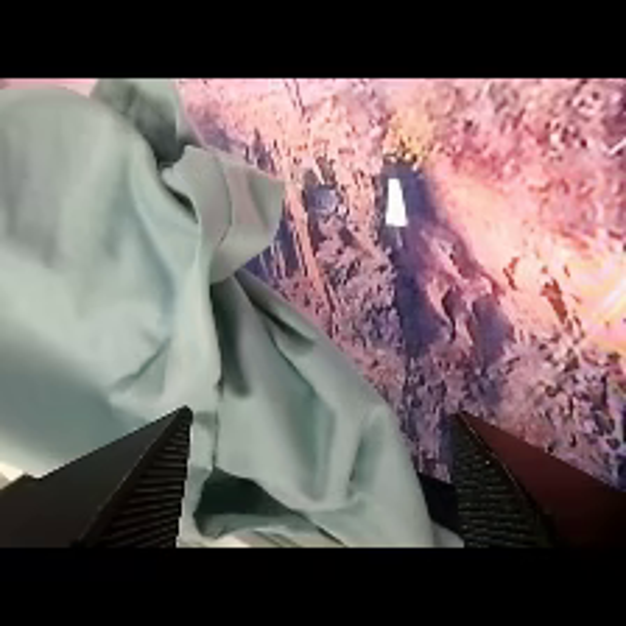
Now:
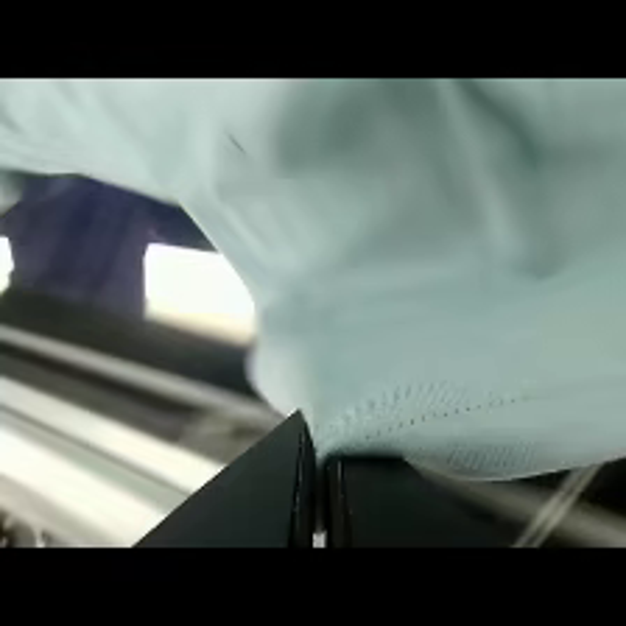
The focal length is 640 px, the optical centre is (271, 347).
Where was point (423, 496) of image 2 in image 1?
on the gripper
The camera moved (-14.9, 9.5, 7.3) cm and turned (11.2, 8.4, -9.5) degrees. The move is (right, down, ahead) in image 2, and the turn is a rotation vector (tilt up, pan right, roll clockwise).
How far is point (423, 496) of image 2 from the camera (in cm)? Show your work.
Same point in image 1: it moves with the camera, so can't triangulate
Depth ≈ 12.1 cm
